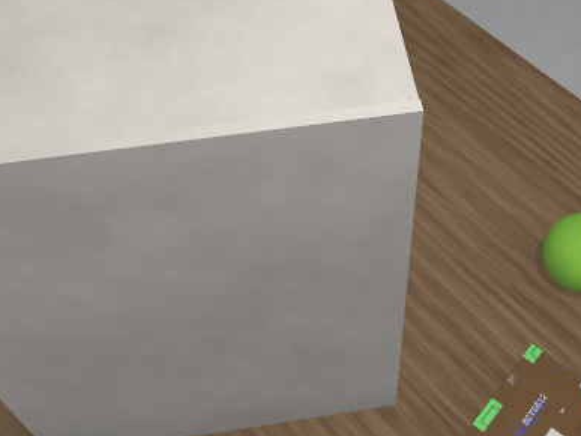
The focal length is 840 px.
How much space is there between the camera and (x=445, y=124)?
0.825 meters

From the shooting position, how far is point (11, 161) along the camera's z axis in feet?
1.223

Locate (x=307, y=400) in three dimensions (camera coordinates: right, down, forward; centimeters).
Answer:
(1.3, 13.8, 63.7)

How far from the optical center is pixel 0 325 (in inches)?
19.21

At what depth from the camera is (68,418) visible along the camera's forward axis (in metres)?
0.608

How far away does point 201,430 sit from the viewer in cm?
66.0

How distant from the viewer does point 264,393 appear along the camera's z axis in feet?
2.019

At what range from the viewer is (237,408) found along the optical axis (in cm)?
63.2

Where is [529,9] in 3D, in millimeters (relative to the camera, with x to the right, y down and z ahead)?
(647, -564, 2220)

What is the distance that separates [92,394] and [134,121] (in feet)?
0.864

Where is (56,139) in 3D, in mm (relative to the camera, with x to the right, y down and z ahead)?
(-103, -35, 379)

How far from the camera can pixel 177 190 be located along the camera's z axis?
402 mm

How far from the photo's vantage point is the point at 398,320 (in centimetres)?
54.6

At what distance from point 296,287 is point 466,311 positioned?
0.264 m
